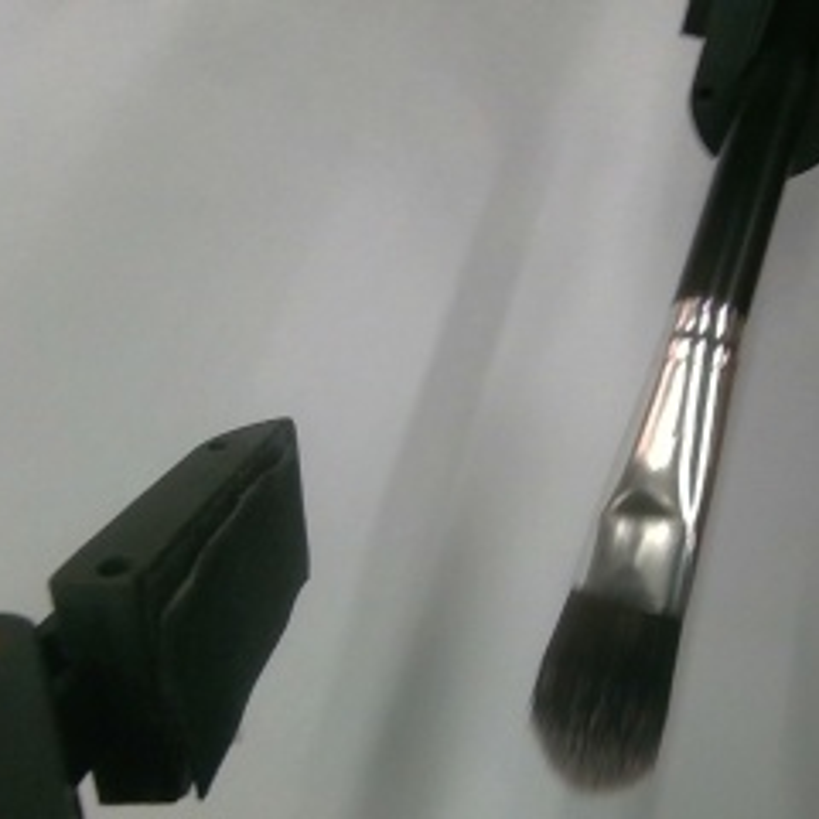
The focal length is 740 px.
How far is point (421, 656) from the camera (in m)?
0.161
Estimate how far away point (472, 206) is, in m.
0.200
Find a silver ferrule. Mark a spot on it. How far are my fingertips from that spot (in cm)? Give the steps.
Where the fingertips would meet: at (582, 459), depth ≈ 11.4 cm
Silver ferrule: at (636, 571), depth ≈ 9.8 cm
Ahead = object depth − fingertip depth = 9.8 − 11.4 = -1.6 cm
Right of the fingertips ≈ 0.6 cm
Down from the fingertips ≈ 1.4 cm
Straight-line distance = √(ahead² + right² + down²) = √((-1.6)² + 0.6² + 1.4²) = 2.2 cm
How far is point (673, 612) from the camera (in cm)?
9.7
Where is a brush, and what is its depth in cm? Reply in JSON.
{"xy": [605, 670], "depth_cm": 9.6}
